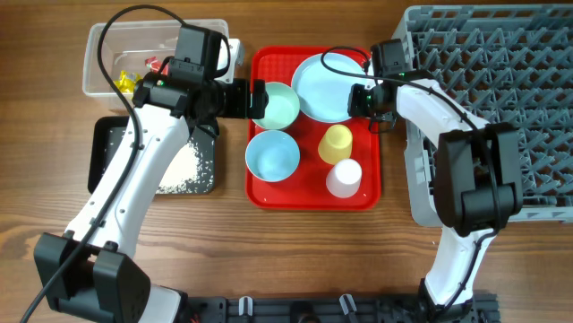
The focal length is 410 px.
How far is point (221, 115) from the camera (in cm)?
68.8
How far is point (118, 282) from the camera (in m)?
0.398
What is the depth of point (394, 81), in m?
0.683
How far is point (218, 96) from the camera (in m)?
0.627
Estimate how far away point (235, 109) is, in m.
0.678
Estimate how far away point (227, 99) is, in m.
0.657
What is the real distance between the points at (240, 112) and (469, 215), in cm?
37.7
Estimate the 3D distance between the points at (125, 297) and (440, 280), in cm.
47.2
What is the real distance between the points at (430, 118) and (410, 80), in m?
0.115
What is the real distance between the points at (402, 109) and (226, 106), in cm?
28.9
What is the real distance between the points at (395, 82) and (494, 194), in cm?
25.4
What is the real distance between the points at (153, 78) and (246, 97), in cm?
18.5
